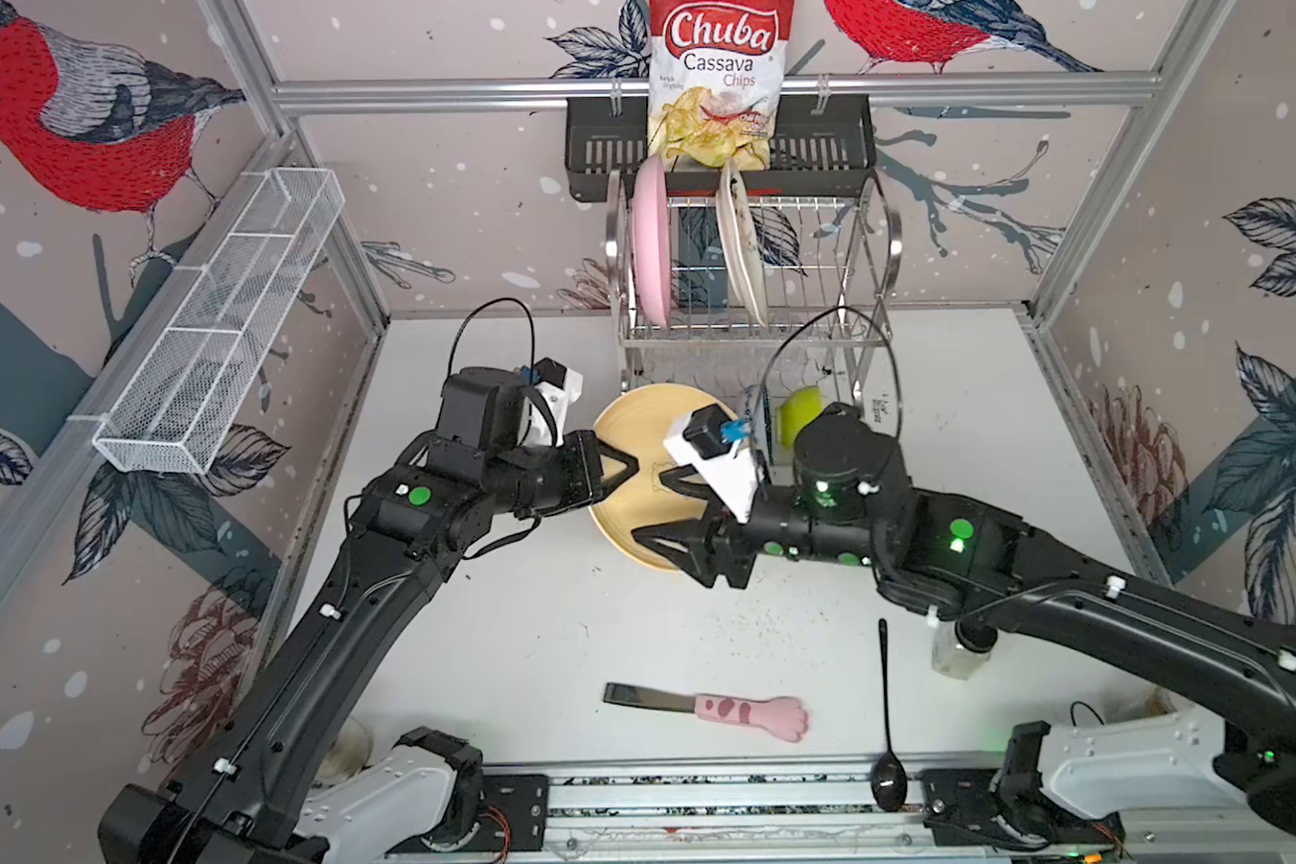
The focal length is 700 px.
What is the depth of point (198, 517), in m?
0.828
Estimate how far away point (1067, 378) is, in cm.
119.8
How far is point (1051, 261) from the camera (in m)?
1.204
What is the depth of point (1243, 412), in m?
0.818
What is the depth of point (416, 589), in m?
0.486
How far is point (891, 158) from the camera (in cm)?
106.7
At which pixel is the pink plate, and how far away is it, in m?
(650, 215), 0.712 m
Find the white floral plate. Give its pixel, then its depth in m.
(743, 235), 0.885 m
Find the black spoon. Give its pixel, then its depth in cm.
(890, 787), 76.0 cm
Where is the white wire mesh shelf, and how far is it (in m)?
(209, 328), 0.782 m
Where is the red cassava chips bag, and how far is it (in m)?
(716, 49), 0.845 m
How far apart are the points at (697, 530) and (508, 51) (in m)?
0.717
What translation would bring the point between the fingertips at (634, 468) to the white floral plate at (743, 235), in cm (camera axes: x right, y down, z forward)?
13.0, -27.4, 15.6
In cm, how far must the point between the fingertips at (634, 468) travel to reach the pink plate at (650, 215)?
26.2
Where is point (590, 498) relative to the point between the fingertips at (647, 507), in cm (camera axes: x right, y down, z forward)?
-5.1, -0.9, 0.0
